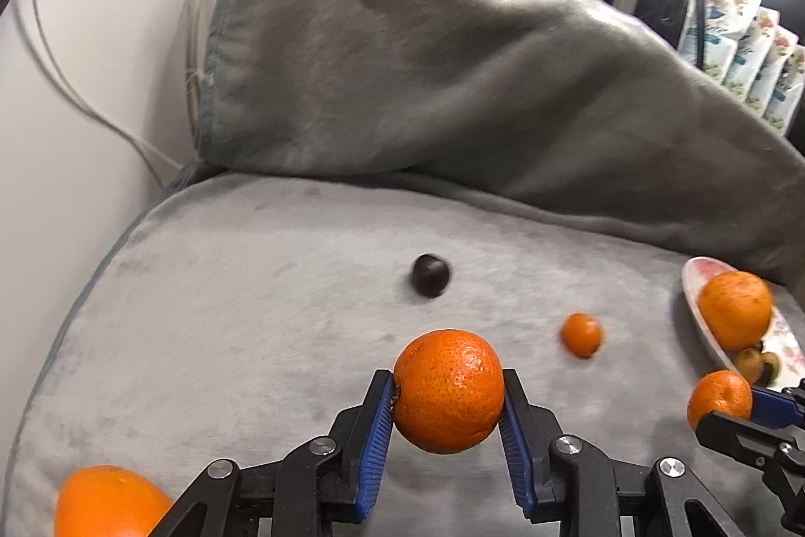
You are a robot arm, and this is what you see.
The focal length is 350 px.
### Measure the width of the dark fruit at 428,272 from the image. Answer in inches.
1 inch

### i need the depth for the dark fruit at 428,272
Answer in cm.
21 centimetres

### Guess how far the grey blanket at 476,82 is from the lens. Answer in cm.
22 centimetres

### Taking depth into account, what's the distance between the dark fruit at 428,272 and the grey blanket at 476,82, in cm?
15 centimetres

